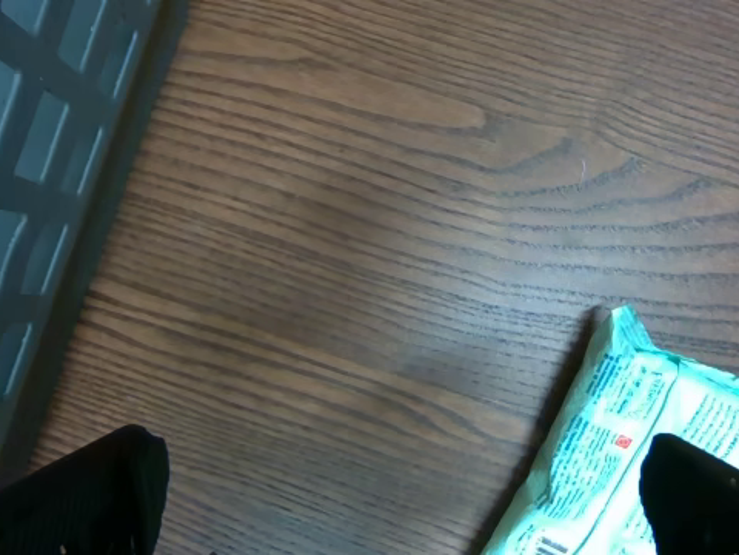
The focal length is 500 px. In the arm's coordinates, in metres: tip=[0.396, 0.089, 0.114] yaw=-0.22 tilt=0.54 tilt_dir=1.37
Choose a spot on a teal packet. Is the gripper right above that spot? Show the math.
Teal packet: pixel (645, 393)
Going straight down, the gripper lands at: (400, 382)
Gap right in the picture ≈ 0.091 m
Gap up in the picture ≈ 0.000 m
Picture right, in the arm's axes = (cos(yaw), sin(yaw)) = (cos(-0.22), sin(-0.22)) = (0.976, -0.218)
Picture up, in the arm's axes = (-sin(yaw), cos(yaw)) = (0.218, 0.976)
Move = gap right · picture right + gap up · picture up = 0.091 · (0.976, -0.218) + 0.000 · (0.218, 0.976) = (0.089, -0.020) m
Goal = tip + move = (0.396, 0.089) + (0.089, -0.020) = (0.485, 0.069) m
Distance to move = √(0.089² + (-0.020)²) = 0.091 m
Lined up (within 0.02 m)? 0.091 ≥ 0.02, so no
